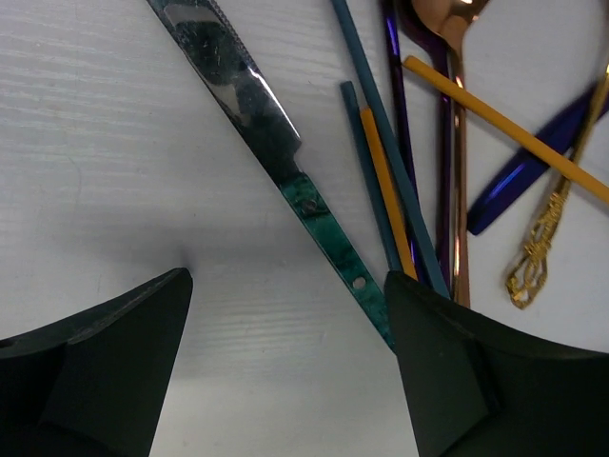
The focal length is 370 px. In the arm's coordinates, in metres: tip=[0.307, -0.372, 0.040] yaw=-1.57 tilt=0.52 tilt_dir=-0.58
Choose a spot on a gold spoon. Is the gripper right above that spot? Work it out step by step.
Gold spoon: at (449, 18)
Spot straight below the gripper: (279, 263)
Offset right in the picture ≈ 0.057 m
Offset up in the picture ≈ 0.092 m
Picture right, in the arm's axes = (cos(yaw), sin(yaw)) = (cos(-1.57), sin(-1.57)) = (0.001, -1.000)
Picture up, in the arm's axes = (-sin(yaw), cos(yaw)) = (1.000, 0.001)
Move = offset right * picture right + offset up * picture up = 0.057 * (0.001, -1.000) + 0.092 * (1.000, 0.001) = (0.092, -0.057) m
Goal = tip + move = (0.307, -0.372) + (0.092, -0.057) = (0.399, -0.429) m
Distance to move = sqrt(0.092^2 + (-0.057)^2) = 0.108 m
Lined up (within 0.02 m)? 0.108 >= 0.02, so no
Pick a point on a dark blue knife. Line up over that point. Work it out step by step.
Dark blue knife: at (523, 170)
Spot straight below the gripper: (279, 263)
Offset right in the picture ≈ 0.108 m
Offset up in the picture ≈ 0.036 m
Picture right, in the arm's axes = (cos(yaw), sin(yaw)) = (cos(-1.57), sin(-1.57)) = (0.001, -1.000)
Picture up, in the arm's axes = (-sin(yaw), cos(yaw)) = (1.000, 0.001)
Move = offset right * picture right + offset up * picture up = 0.108 * (0.001, -1.000) + 0.036 * (1.000, 0.001) = (0.036, -0.108) m
Goal = tip + move = (0.307, -0.372) + (0.036, -0.108) = (0.343, -0.480) m
Distance to move = sqrt(0.036^2 + (-0.108)^2) = 0.114 m
Lined up before moving (within 0.02 m)? 0.114 >= 0.02, so no
